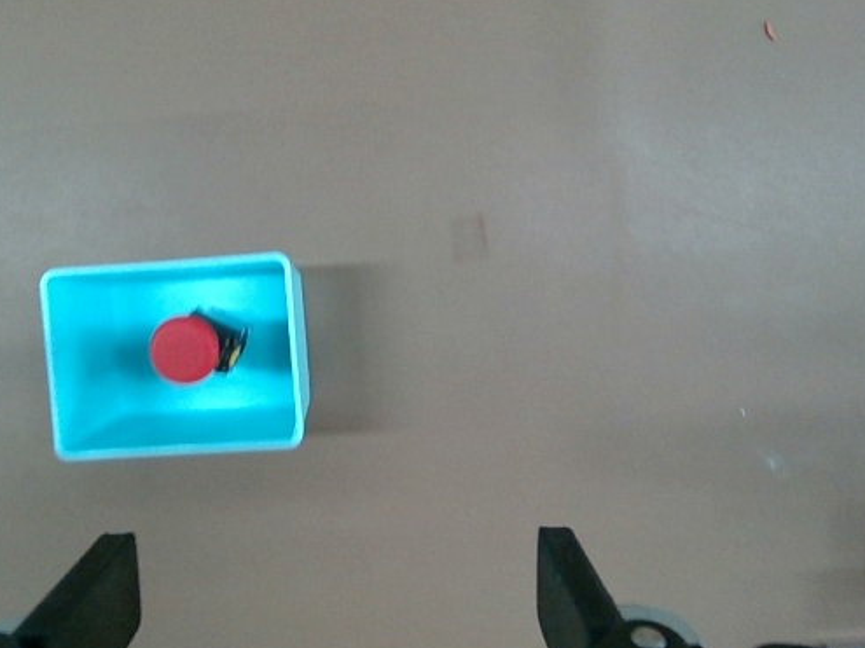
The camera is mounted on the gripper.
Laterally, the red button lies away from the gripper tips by 9.8 cm to the left.
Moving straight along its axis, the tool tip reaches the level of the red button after 20.9 cm.
